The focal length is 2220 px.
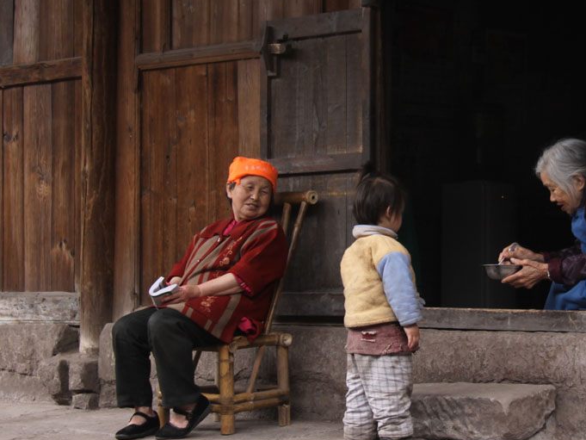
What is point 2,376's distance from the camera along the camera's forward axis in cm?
1279

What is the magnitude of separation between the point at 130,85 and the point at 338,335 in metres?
2.45

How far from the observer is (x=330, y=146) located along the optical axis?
10605 millimetres

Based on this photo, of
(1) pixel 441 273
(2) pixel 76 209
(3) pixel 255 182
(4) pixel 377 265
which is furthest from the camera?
(1) pixel 441 273

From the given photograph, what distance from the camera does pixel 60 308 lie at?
1270 cm

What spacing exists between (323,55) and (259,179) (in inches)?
32.3

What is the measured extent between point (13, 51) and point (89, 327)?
2072mm

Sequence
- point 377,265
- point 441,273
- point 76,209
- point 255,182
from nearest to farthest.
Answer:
1. point 377,265
2. point 255,182
3. point 76,209
4. point 441,273

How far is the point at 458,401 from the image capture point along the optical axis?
857cm

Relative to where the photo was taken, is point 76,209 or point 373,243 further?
point 76,209

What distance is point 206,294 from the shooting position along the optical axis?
9.53 m

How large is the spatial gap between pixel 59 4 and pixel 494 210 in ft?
10.8

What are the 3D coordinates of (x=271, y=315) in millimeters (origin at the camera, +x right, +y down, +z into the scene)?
(-98, 436, 10125)

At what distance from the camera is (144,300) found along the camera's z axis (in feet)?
39.6

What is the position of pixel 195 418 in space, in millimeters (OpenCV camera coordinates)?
(-417, 852, 9525)

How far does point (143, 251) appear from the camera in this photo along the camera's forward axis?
1204cm

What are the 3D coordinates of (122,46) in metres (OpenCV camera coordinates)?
(-0.94, -0.96, 12.23)

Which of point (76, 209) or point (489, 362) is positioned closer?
point (489, 362)

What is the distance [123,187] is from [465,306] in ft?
10.3

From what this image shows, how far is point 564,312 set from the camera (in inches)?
360

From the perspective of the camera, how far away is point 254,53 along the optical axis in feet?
36.8

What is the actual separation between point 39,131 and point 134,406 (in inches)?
143

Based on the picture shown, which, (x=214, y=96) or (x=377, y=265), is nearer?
(x=377, y=265)
